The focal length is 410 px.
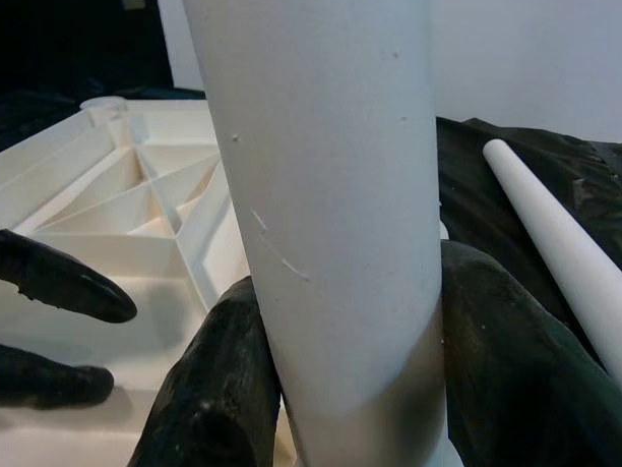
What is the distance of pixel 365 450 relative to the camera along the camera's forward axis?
0.240 ft

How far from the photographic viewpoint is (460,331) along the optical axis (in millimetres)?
66

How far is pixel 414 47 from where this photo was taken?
0.06 metres

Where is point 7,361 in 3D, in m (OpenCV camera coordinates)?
(-0.117, 0.049, 0.160)

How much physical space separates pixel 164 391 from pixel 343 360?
0.090 feet

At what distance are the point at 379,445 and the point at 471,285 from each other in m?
0.03

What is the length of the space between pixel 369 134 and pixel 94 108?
1.444 feet

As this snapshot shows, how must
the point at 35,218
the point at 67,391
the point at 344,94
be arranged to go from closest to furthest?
the point at 344,94 → the point at 67,391 → the point at 35,218

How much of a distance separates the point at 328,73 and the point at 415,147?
0.02m

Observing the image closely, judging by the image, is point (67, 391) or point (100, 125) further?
point (100, 125)

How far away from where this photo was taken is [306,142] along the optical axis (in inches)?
2.16

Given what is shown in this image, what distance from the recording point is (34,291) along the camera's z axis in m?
0.19

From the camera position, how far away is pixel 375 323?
63mm

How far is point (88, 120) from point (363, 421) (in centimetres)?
43.8

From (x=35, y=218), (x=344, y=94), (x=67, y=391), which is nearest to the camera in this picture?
(x=344, y=94)

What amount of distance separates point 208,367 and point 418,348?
0.110 ft

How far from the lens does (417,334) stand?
67 millimetres

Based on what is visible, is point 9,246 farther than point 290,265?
Yes

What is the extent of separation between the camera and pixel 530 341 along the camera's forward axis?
5.8 cm

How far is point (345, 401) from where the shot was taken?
0.228 feet

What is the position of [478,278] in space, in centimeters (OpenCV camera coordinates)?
(2.8, 0.7, 6.8)

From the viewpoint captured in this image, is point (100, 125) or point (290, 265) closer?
point (290, 265)

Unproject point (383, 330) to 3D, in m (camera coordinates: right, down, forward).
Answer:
(0.011, 0.015, 0.064)
